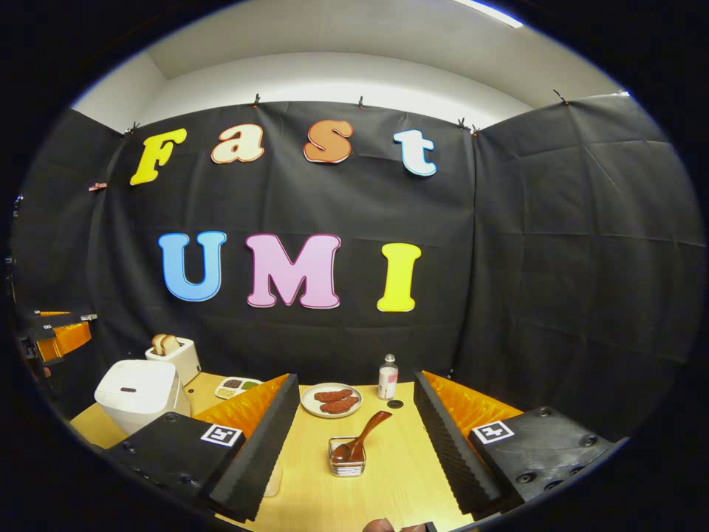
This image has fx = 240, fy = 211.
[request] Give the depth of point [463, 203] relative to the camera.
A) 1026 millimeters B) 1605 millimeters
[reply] A
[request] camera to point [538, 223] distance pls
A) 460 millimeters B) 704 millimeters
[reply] B
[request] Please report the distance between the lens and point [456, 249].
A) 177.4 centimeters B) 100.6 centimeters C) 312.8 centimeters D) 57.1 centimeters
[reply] B
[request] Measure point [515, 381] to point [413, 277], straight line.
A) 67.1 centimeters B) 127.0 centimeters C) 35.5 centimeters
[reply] A
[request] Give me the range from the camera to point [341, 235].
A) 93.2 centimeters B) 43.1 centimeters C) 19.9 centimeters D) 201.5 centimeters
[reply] A
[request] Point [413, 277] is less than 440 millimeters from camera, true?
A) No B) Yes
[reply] A
